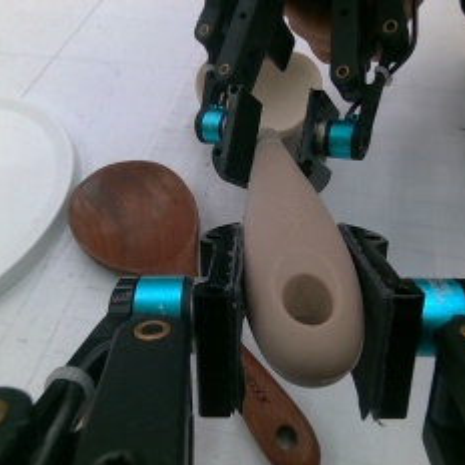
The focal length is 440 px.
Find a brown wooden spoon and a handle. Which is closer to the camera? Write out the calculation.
Brown wooden spoon: pixel (133, 205), depth ≈ 27.2 cm
Handle: pixel (303, 295), depth ≈ 8.4 cm
Comparison: 8.4 < 27.2
Closer to the camera: handle
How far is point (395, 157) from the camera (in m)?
0.30
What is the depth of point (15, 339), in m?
0.23
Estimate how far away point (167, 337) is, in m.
0.07
